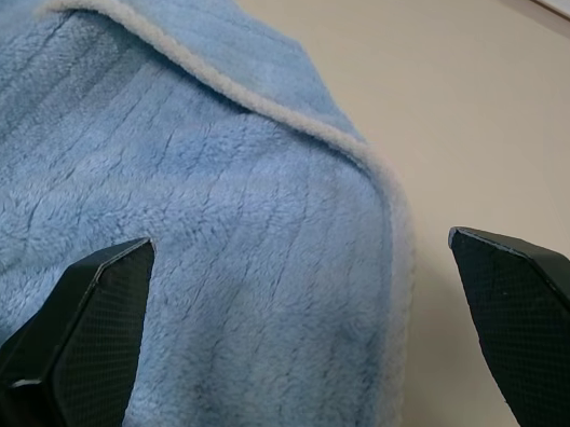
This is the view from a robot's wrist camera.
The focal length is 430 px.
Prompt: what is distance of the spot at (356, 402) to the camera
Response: approx. 0.116 meters

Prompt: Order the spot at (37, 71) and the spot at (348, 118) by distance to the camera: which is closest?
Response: the spot at (37, 71)

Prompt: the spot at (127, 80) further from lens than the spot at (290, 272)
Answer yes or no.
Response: yes

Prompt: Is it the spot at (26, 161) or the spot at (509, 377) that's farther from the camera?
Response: the spot at (26, 161)

